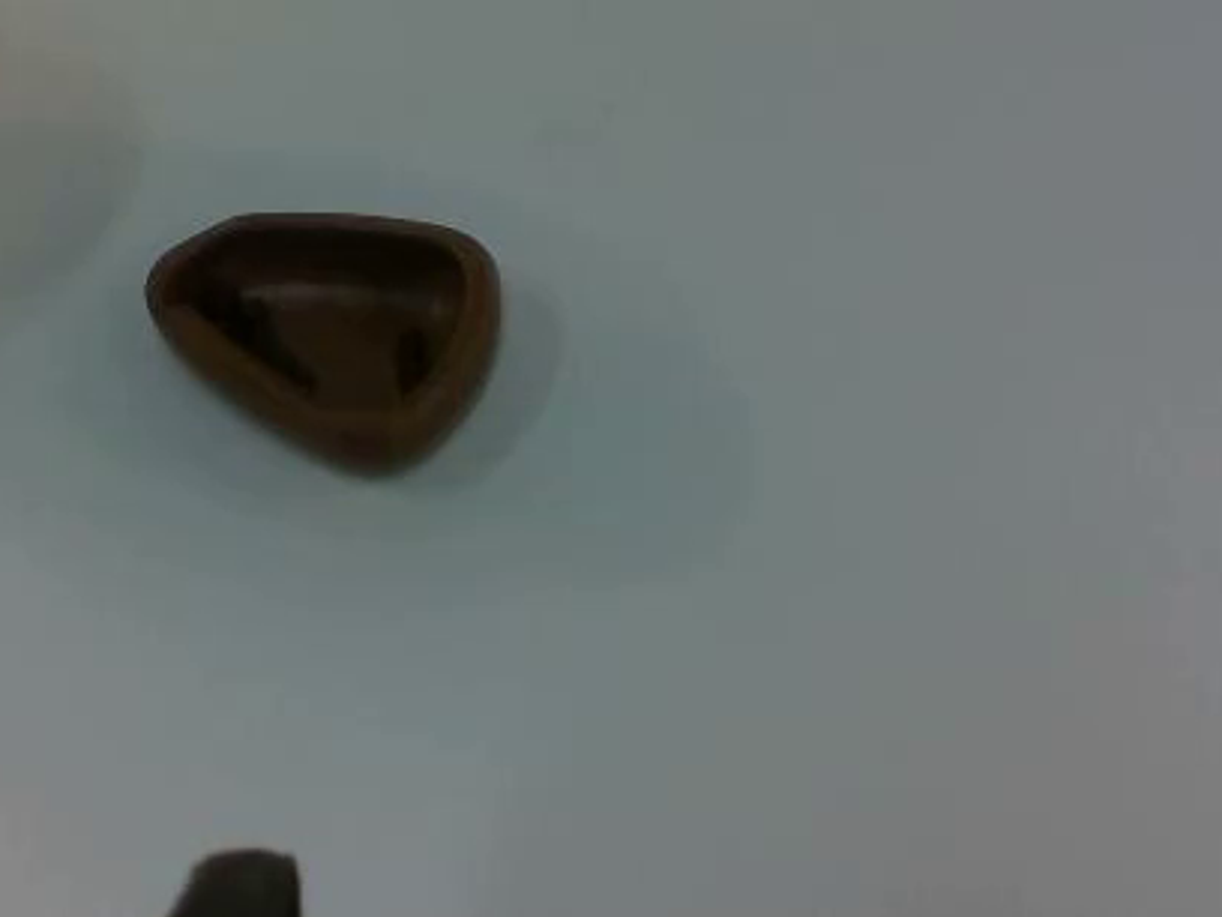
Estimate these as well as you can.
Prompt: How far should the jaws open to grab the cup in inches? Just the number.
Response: 3.4

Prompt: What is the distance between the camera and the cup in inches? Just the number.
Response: 19.3

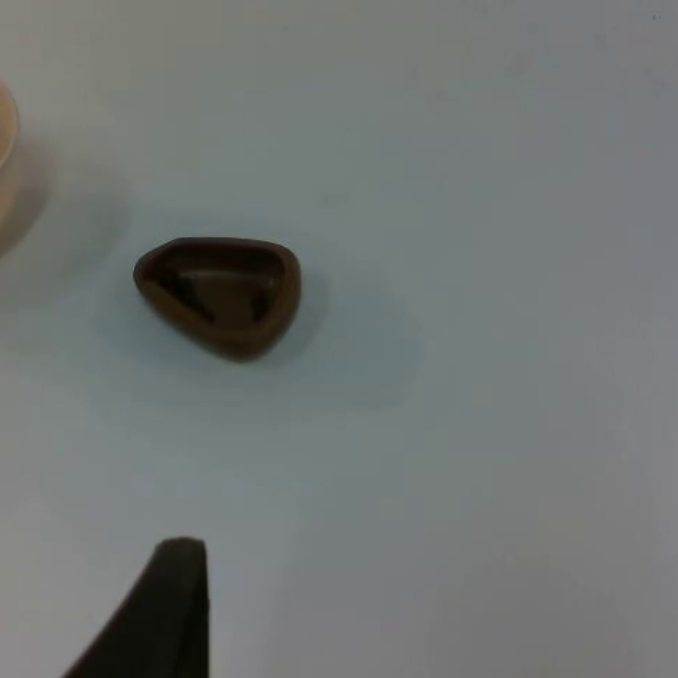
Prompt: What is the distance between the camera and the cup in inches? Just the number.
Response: 19.3

